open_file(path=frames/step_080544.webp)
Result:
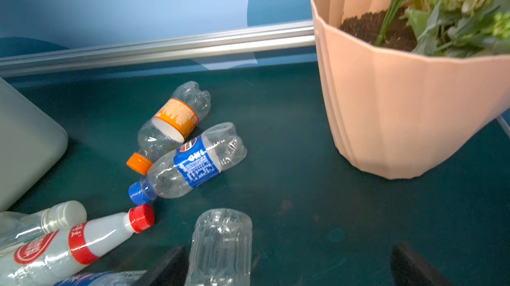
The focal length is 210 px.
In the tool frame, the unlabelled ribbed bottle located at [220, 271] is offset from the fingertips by 2 inches to the left, 4 inches down and 2 inches forward.
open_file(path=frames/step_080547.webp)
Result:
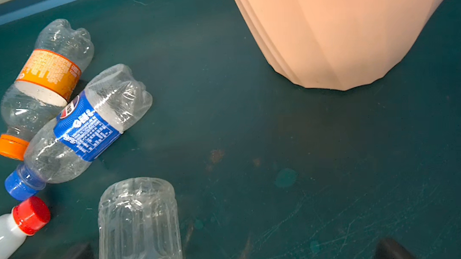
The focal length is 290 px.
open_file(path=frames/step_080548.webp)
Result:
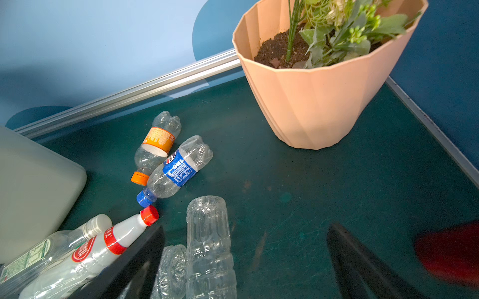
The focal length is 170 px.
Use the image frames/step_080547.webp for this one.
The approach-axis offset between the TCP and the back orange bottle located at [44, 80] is 9 inches.
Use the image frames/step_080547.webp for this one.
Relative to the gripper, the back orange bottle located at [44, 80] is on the left.
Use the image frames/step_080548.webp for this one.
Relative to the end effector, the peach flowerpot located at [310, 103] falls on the right.
